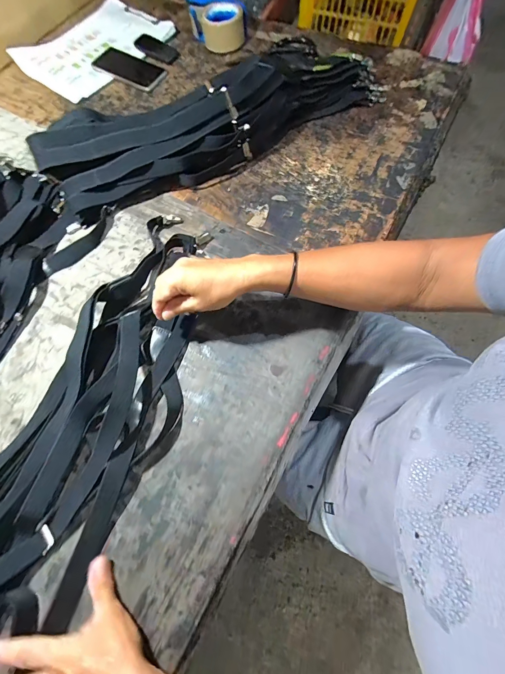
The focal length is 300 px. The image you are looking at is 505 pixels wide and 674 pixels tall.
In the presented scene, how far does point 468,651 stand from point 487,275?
26.7 cm

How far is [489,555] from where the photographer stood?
0.602ft

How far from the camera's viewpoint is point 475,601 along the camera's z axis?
0.182 meters

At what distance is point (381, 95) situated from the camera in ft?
1.968

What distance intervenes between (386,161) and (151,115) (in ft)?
1.426

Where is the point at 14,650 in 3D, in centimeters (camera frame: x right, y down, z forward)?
(-23.9, 31.4, 30.3)

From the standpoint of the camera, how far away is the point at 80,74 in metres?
0.664

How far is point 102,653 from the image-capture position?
0.297 meters

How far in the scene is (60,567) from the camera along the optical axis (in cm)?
36.1

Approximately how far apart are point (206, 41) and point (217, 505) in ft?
3.005

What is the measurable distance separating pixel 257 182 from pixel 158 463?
1.622 feet

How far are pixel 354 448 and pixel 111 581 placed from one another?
0.363 metres

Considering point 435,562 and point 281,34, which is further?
point 281,34

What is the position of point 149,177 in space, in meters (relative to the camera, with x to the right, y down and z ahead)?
(-0.174, -0.269, 0.510)

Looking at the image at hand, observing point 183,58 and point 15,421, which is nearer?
point 15,421

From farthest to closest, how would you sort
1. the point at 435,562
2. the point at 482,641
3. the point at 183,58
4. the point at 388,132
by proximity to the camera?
1. the point at 183,58
2. the point at 388,132
3. the point at 435,562
4. the point at 482,641

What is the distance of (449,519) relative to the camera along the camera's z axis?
0.716ft

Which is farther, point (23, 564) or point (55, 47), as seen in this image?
point (55, 47)

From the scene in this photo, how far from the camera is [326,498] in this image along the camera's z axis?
0.486 metres

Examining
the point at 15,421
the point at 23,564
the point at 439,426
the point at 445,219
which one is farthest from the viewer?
the point at 445,219

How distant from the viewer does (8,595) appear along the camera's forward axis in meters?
0.333

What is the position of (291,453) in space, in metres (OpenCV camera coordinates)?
(0.073, 0.218, 0.563)

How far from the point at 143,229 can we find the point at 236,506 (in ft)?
1.507
